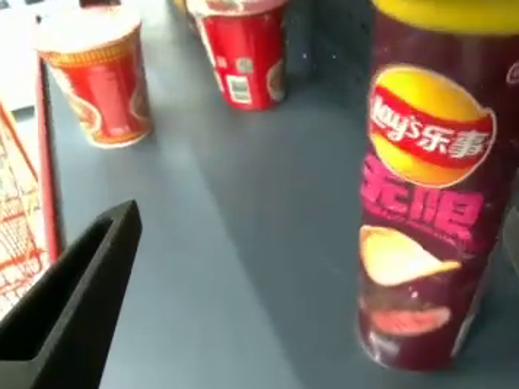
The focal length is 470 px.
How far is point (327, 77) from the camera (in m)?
0.52
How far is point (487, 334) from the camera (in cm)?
30.3
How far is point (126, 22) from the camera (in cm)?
41.9
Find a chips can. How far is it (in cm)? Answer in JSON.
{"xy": [471, 26], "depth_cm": 14.0}
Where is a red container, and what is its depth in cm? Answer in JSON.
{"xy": [88, 45], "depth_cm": 39.3}
